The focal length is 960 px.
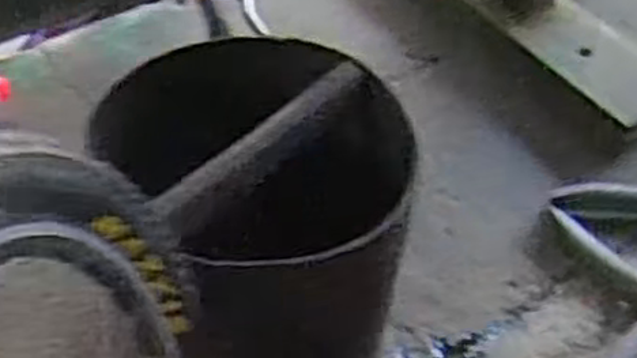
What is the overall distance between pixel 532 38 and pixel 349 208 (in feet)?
2.005

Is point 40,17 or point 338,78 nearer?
point 40,17

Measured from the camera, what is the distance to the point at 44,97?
1318mm

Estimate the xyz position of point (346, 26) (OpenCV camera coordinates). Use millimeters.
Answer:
(42, -238, 1531)

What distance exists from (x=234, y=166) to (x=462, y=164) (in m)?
0.534

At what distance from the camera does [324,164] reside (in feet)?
2.864

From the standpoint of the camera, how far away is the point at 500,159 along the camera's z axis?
4.222 feet

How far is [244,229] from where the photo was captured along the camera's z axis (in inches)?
33.00

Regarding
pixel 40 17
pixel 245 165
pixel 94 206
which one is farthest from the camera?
pixel 245 165

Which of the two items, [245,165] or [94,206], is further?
[245,165]

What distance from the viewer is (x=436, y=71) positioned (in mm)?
1463

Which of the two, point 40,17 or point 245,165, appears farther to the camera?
point 245,165

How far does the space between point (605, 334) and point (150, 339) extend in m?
0.574

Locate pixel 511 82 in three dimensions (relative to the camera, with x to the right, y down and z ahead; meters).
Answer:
(0.271, -0.136, 1.391)

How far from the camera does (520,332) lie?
3.619ft

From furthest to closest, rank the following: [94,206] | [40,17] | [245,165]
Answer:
[245,165] → [40,17] → [94,206]

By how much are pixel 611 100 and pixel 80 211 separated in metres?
0.877

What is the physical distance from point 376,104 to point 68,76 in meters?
0.607

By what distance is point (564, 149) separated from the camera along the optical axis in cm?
136.3

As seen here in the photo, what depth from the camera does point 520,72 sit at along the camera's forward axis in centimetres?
138.1

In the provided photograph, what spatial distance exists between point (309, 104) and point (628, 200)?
53.2 cm

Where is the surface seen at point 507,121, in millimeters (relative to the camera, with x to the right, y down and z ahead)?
(269, -81, 1407)

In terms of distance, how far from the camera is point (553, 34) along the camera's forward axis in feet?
4.389
